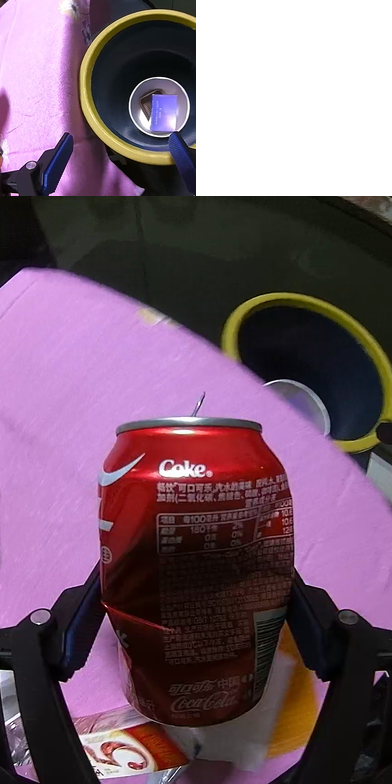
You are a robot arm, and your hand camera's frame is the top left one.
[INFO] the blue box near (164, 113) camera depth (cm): 29.4
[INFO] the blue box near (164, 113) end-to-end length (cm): 8.1
